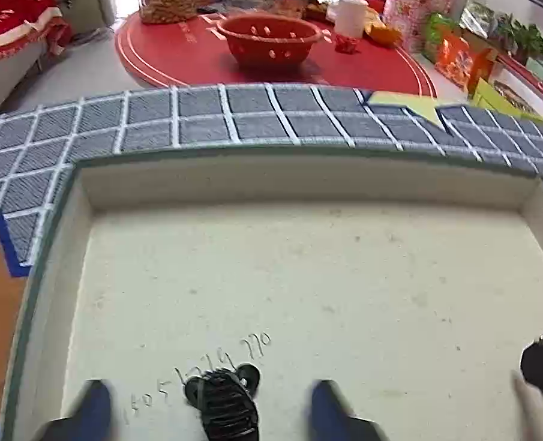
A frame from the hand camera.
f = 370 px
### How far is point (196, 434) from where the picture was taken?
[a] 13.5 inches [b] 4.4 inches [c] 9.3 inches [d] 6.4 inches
b

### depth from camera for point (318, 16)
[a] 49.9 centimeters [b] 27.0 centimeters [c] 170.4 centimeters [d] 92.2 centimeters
d

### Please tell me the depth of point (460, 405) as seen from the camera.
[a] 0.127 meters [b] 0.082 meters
a

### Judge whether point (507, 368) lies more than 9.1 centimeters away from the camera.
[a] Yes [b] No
a

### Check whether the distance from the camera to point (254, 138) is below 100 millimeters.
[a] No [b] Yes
a

